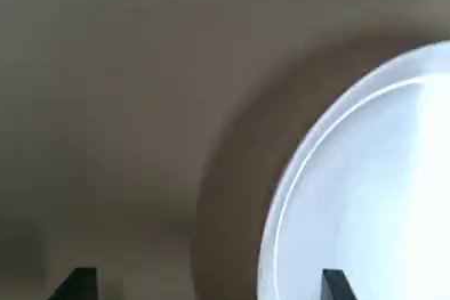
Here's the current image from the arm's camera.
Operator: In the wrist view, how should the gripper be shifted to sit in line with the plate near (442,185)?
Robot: 4.1 inches to the right and 0.8 inches up, then it's aligned.
